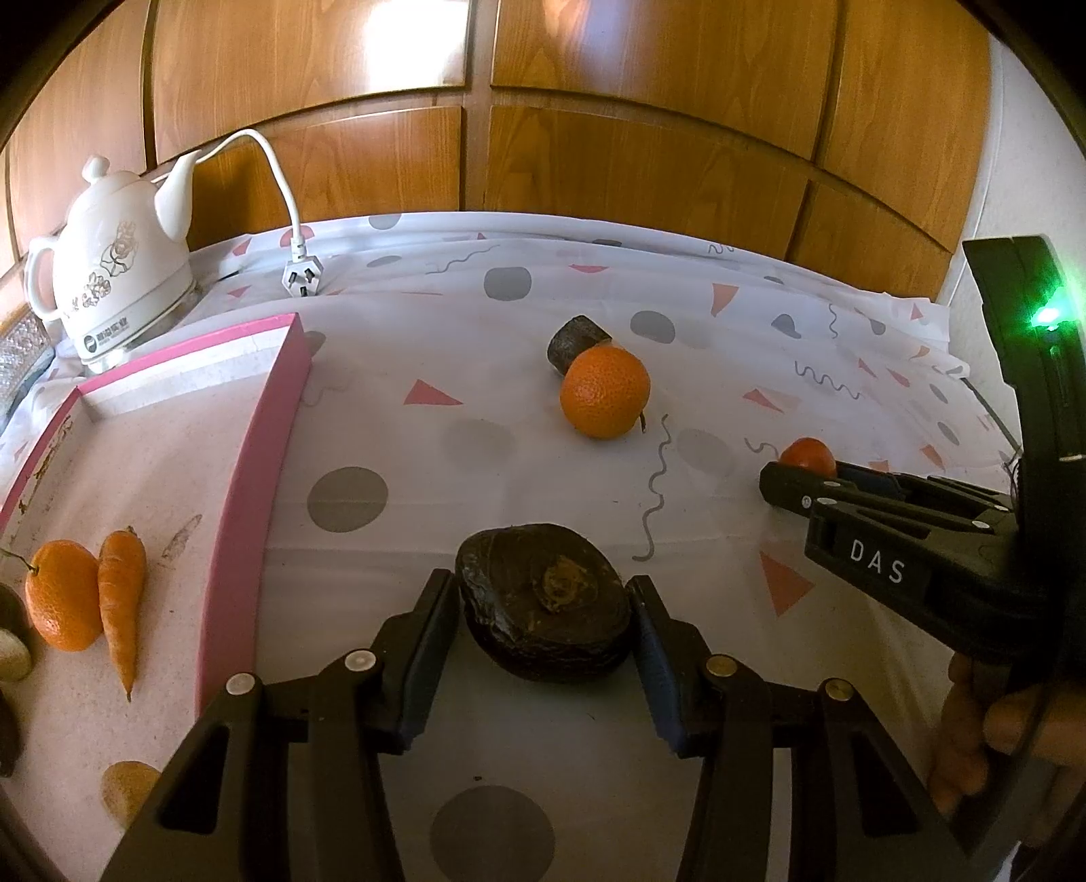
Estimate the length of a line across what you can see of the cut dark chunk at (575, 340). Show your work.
Physical size: about 2.9 cm
Edge pixels: (548, 360), (598, 325)
Size in the image = sqrt((598 - 548)^2 + (360 - 325)^2) = 61 px
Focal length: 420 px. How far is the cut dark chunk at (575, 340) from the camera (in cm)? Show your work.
Distance = focal length * physical size / size in the image = 420 * 2.9 / 61 = 20.0 cm
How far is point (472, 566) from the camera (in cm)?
10.1
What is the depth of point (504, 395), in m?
0.189
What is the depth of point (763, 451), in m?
0.188
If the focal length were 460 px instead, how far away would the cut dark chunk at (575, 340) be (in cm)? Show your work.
Distance = focal length * physical size / size in the image = 460 * 2.9 / 61 = 21.9 cm
